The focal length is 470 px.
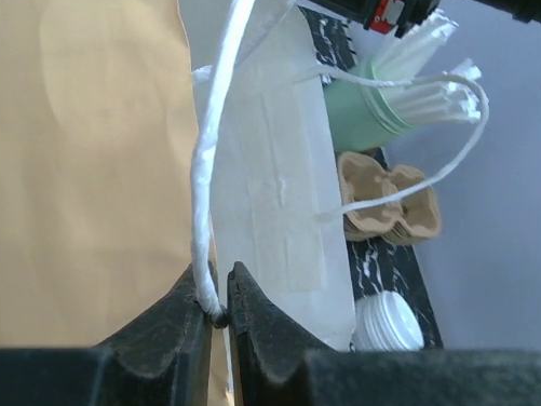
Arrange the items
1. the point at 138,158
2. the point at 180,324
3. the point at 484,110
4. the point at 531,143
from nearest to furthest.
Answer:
1. the point at 180,324
2. the point at 138,158
3. the point at 484,110
4. the point at 531,143

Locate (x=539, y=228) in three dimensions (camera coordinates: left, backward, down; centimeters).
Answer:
(-38.6, -70.8, 3.7)

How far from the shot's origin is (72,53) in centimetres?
21.3

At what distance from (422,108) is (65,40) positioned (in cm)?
43.4

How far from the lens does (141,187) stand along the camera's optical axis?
0.205 m

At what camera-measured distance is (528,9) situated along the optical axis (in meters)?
0.201

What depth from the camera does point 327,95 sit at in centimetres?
62.3

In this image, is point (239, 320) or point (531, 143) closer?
point (239, 320)

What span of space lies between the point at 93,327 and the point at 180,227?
0.065 meters

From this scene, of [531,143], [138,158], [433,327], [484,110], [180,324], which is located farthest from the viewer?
[433,327]

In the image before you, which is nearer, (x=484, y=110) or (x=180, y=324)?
(x=180, y=324)

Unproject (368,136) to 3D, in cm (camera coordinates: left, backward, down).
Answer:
(-12.2, -60.4, -8.3)

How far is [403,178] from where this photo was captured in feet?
2.266

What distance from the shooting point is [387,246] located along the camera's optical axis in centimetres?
74.9

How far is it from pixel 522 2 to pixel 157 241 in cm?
18.0

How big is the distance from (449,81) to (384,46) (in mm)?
90

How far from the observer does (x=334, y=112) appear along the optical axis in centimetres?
60.8

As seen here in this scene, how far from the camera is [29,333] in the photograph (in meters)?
0.222

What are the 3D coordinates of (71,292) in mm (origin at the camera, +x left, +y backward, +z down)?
(94, -212, 42)

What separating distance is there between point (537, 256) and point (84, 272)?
688 millimetres

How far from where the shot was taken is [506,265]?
28.99 inches

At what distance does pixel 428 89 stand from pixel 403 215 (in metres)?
0.230

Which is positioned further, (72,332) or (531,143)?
(531,143)
